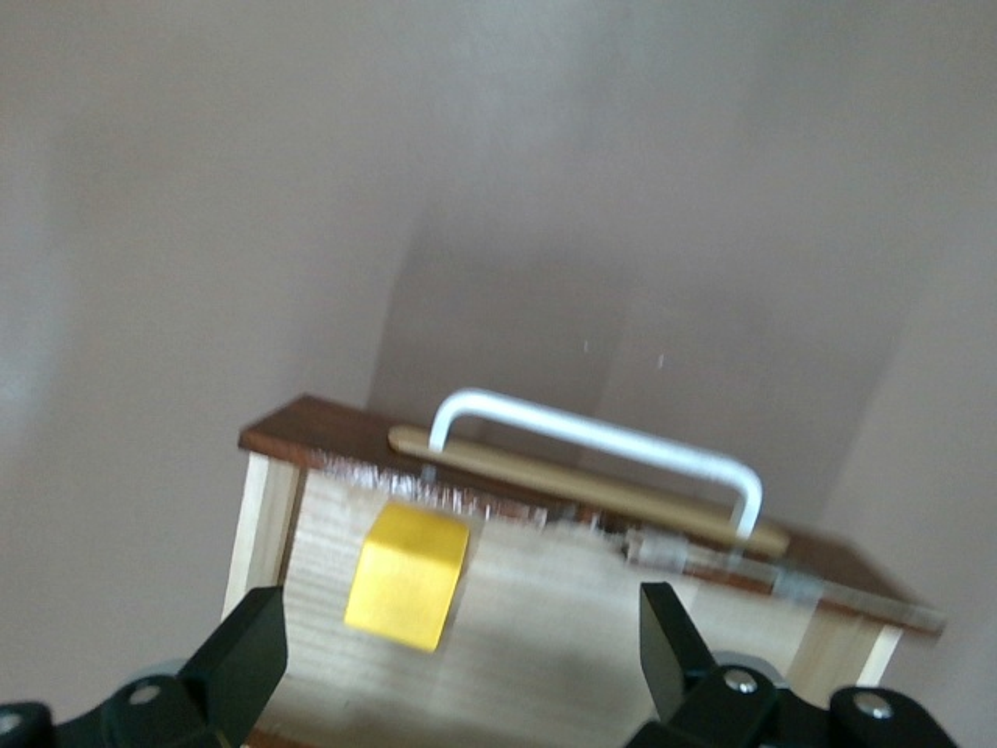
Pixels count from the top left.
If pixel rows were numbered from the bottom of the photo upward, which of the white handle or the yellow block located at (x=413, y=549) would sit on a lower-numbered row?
the yellow block
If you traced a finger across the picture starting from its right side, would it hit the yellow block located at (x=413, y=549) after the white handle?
yes
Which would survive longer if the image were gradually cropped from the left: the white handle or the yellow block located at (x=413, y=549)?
the white handle
